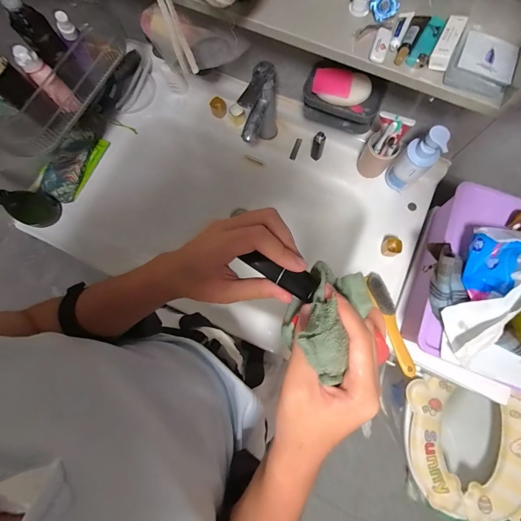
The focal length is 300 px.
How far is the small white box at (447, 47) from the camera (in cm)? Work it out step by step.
Edges: (459, 15), (434, 71)
Real span ≈ 7.4 cm
Span in pixels = √((459 − 434)² + (71 − 15)²) = 61 px
Depth = focal length × real span ÷ span in pixels = 300 × 7.4 ÷ 61 = 36.4 cm
